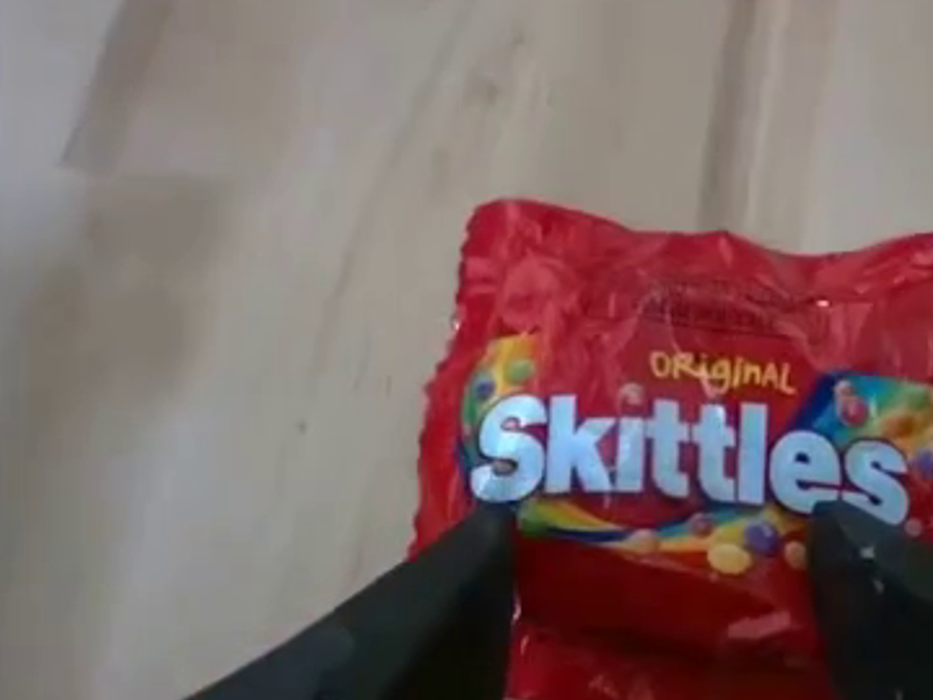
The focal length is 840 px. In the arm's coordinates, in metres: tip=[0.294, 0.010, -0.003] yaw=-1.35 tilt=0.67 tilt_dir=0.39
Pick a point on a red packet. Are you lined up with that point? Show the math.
Red packet: at (726, 449)
Where the gripper would land if it went straight down: (668, 540)
Offset right in the picture ≈ 0.008 m
Offset up in the picture ≈ 0.011 m
Picture right, in the arm's axes = (cos(yaw), sin(yaw)) = (cos(-1.35), sin(-1.35)) = (0.219, -0.976)
Picture up, in the arm's axes = (-sin(yaw), cos(yaw)) = (0.976, 0.219)
Move = offset right × picture right + offset up × picture up = 0.008 × (0.219, -0.976) + 0.011 × (0.976, 0.219) = (0.012, -0.005) m
Target = tip + move = (0.294, 0.010) + (0.012, -0.005) = (0.306, 0.005) m
Distance to move = √(0.012² + (-0.005)²) = 0.013 m
Lined up (within 0.02 m)? 0.013 < 0.02, so yes
